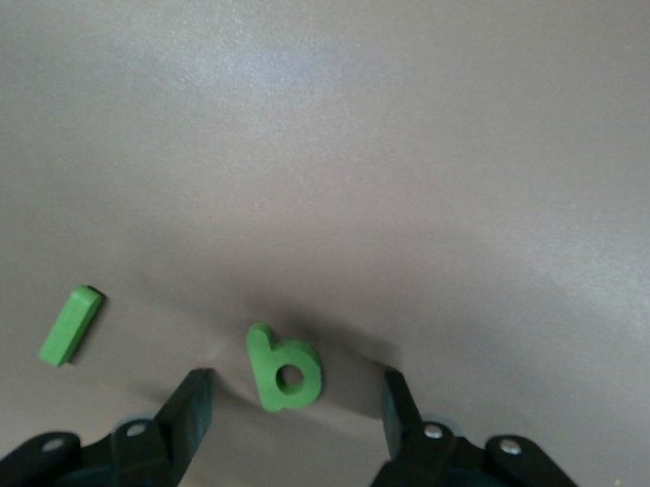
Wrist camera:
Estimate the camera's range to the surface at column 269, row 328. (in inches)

6 in

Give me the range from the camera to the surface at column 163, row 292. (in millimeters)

148 mm

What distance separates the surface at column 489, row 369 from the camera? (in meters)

0.15 m

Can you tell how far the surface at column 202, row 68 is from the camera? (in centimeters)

14 cm

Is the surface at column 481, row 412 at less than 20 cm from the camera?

Yes

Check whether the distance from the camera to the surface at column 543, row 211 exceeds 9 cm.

Yes

